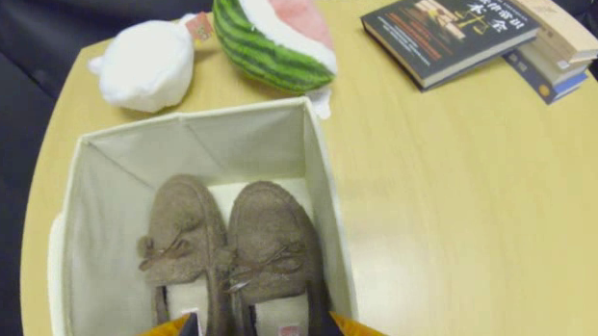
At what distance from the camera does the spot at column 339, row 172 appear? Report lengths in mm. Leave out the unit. 371
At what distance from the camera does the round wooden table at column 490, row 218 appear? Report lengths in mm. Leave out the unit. 330
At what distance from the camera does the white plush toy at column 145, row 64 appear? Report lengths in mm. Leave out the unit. 351
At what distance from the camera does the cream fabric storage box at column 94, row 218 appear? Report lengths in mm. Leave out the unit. 219
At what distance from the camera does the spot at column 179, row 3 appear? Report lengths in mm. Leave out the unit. 575
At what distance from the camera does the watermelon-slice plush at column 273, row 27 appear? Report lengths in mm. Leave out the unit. 335
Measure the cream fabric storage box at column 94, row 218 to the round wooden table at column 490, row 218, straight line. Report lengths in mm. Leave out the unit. 430
